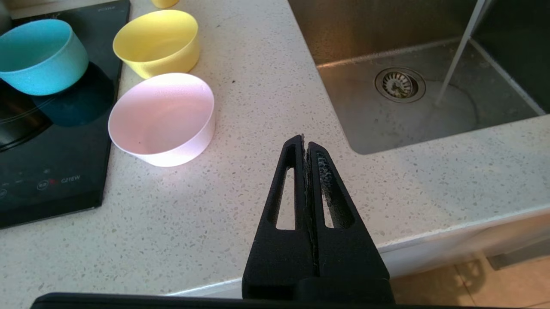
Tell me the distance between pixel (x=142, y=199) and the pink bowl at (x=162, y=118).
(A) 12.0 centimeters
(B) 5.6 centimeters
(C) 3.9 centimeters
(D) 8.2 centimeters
A
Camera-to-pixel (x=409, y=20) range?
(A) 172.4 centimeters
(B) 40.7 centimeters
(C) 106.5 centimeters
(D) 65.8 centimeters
D
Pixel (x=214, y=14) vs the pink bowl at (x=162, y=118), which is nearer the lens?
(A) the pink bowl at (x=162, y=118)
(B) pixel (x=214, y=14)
A
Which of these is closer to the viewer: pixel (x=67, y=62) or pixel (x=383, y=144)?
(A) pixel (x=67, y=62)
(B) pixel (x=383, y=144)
A
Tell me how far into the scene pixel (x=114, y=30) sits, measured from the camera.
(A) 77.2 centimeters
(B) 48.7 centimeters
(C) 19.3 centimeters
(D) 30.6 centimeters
B
